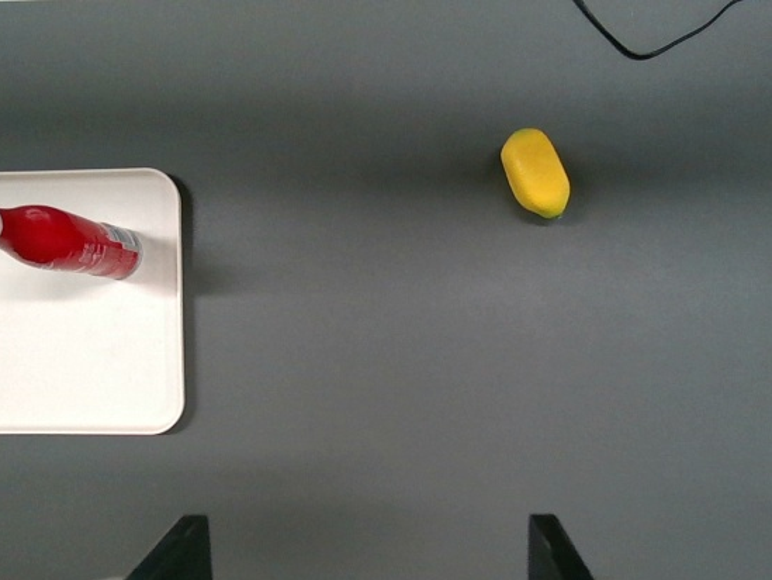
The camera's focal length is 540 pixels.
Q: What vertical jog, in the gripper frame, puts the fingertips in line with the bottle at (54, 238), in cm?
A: up by 9.7 cm
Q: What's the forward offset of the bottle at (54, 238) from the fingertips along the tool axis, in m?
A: about 0.282 m
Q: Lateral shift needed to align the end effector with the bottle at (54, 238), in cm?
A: left by 26.3 cm
